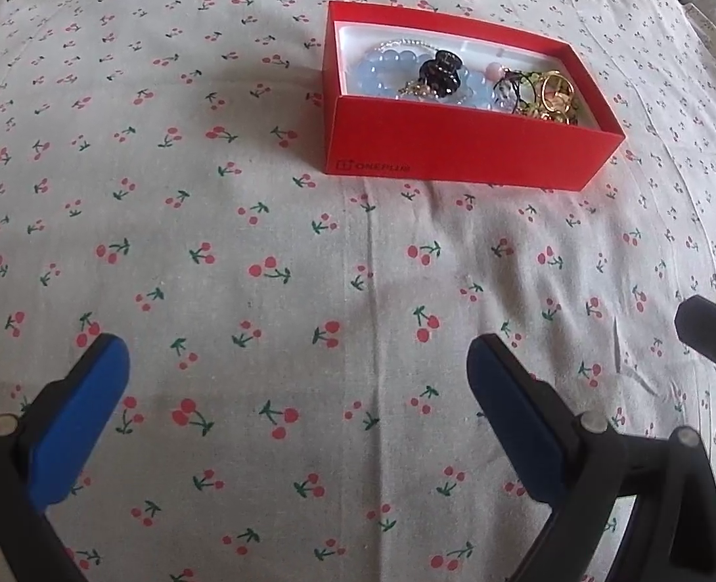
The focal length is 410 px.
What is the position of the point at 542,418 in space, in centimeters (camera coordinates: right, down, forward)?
(4.0, 2.8, 7.8)

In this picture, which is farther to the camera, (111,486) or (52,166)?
(52,166)

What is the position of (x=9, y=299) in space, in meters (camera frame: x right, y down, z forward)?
(-0.176, 0.013, 0.151)

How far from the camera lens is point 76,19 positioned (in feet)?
0.76

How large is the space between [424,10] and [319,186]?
0.13 m

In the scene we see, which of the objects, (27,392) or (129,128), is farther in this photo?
(129,128)

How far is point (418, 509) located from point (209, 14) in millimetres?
344

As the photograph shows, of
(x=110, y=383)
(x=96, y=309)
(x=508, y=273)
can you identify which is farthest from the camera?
(x=508, y=273)

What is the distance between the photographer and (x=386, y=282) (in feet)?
0.63

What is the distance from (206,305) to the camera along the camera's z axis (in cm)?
17.1

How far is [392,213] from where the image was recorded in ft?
0.67

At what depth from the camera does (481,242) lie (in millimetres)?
211

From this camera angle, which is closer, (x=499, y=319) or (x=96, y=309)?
(x=96, y=309)

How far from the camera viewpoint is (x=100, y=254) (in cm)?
16.8

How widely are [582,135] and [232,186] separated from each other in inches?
7.65

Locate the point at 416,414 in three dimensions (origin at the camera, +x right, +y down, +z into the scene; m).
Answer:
(0.026, 0.053, 0.168)

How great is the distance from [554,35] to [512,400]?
0.38 meters

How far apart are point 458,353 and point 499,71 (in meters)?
0.17

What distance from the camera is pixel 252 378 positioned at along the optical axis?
16.3 cm

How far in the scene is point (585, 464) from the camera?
63mm

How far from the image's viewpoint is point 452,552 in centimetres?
14.4

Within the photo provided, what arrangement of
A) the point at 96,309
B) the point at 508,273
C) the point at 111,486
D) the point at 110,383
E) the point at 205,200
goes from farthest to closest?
the point at 508,273 > the point at 205,200 > the point at 96,309 > the point at 111,486 > the point at 110,383

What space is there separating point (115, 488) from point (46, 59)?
1.035ft
